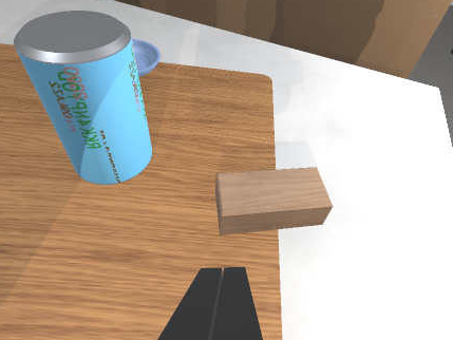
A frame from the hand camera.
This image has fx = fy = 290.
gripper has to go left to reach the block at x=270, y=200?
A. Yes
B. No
B
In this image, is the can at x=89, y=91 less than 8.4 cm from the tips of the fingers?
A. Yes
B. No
B
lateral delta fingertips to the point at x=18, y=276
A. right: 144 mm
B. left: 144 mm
B
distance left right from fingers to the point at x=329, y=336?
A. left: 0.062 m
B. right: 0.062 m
B
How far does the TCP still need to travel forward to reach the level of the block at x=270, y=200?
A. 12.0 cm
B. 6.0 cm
A
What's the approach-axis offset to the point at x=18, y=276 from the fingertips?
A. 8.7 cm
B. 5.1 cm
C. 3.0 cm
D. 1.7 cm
A
